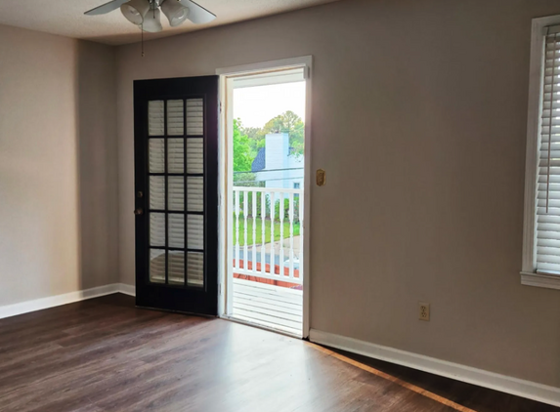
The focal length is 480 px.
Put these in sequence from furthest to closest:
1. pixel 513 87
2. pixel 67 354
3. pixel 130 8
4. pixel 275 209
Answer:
pixel 275 209
pixel 67 354
pixel 513 87
pixel 130 8

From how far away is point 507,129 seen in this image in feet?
8.89

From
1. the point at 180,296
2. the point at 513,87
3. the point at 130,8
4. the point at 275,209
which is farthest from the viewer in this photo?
the point at 275,209

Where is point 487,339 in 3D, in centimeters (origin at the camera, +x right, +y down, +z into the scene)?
(120, 78, 282)

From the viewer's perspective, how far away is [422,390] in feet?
9.02

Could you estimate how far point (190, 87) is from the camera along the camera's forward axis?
404 centimetres

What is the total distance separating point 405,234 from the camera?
3.09 metres

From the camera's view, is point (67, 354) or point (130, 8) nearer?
point (130, 8)

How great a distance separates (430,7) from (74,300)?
3853mm

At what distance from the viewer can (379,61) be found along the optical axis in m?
3.15

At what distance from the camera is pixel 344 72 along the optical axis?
3301mm

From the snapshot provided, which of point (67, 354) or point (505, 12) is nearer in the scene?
point (505, 12)

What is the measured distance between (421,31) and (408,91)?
1.18ft

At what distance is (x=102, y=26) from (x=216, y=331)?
2655 mm

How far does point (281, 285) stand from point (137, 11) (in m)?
3.53

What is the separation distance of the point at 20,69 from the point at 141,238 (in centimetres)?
174

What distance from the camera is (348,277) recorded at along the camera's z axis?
11.0ft

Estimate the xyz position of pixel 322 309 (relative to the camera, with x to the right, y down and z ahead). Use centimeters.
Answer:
(30, 74, 348)

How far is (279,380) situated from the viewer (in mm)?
2852

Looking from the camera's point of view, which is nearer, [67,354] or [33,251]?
[67,354]

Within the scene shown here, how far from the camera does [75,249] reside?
451 cm

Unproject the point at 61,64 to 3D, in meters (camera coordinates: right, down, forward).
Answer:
(-1.97, -1.27, 4.31)

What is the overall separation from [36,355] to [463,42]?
3.35m
